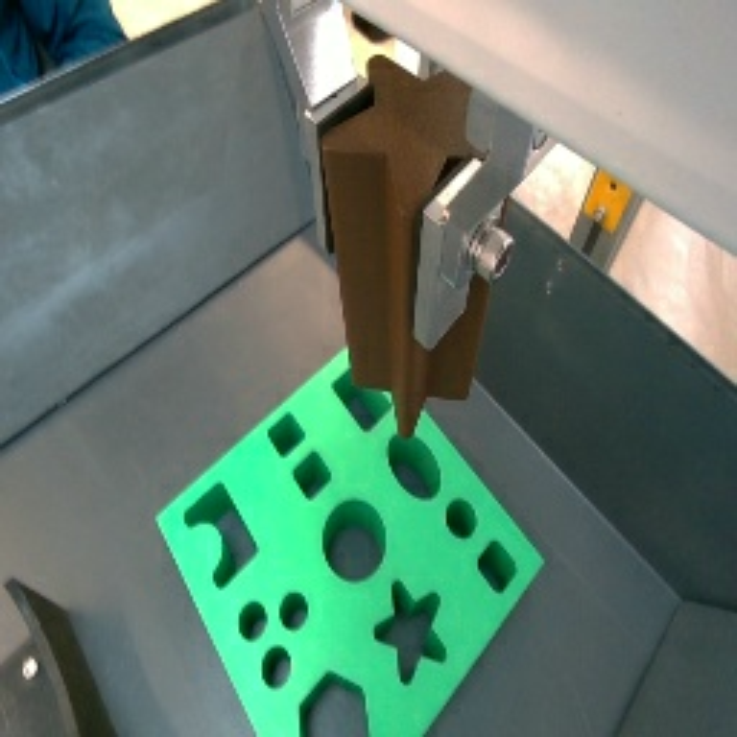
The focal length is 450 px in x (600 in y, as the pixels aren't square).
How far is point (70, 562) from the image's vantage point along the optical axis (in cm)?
40.5

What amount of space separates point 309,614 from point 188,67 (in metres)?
0.461

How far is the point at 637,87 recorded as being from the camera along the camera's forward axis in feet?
0.205

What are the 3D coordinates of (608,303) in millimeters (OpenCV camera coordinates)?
(200, -39, 359)

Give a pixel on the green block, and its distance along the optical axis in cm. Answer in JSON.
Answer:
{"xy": [487, 519], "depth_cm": 38.1}

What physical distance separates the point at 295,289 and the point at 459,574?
0.318 metres

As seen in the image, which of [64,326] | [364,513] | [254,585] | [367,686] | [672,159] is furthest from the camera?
[64,326]

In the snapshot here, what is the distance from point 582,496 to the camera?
1.459 ft

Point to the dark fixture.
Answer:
[35, 663]

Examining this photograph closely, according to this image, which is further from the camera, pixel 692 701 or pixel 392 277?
pixel 692 701

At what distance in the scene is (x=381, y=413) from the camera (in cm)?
46.0

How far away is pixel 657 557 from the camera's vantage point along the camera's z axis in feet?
1.335

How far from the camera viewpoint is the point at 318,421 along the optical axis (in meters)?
0.418

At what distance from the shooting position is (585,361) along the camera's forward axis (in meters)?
0.393

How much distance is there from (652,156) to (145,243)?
1.746ft

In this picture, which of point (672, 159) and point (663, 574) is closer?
point (672, 159)

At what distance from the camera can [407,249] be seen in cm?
12.0

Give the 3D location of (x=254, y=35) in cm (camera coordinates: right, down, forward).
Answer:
(-12.9, -30.6, 54.7)

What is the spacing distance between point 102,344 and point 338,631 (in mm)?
349
